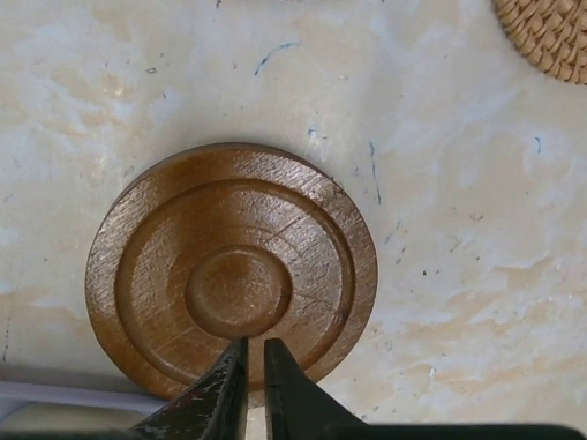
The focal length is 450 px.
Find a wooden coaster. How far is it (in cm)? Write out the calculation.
Pixel: (233, 241)
Edges: (86, 281), (374, 254)
Apparent size = √((374 - 86)² + (281 - 254)²) = 289 px
Real size ≈ 10.5 cm
Distance = focal length · real size / apparent size = 450 · 10.5 / 289 = 16.3 cm
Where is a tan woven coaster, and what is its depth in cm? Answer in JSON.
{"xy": [581, 40], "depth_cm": 15.5}
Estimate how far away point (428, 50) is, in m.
0.151
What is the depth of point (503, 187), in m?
0.178
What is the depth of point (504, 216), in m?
0.184
